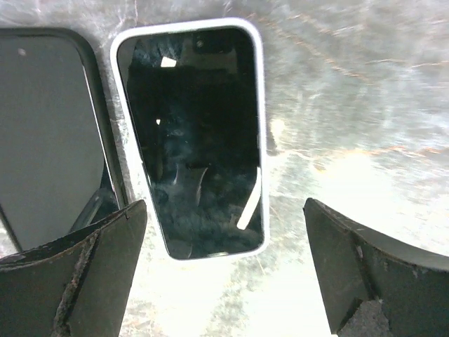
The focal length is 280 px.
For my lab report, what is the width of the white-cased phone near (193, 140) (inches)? 3.1 in
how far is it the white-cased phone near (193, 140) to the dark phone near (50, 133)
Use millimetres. 77 mm
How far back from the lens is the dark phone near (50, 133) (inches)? 5.8 in
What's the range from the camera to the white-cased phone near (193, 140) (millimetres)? 158 mm
